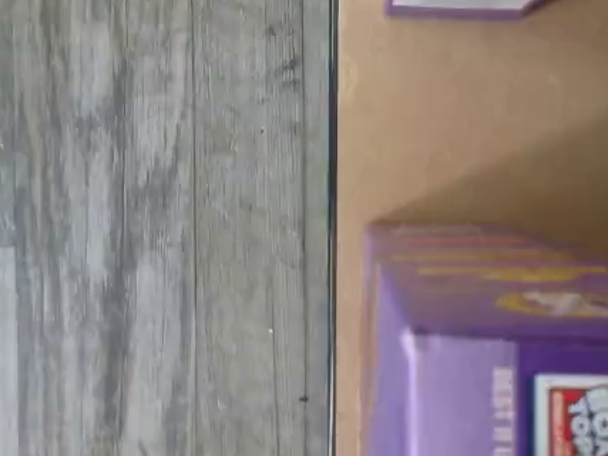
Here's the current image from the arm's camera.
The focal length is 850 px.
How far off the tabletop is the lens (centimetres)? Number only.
29.9
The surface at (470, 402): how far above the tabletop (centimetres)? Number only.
20.1
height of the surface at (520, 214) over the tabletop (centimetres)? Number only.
0.0
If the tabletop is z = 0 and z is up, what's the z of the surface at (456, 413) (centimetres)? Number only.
20.1
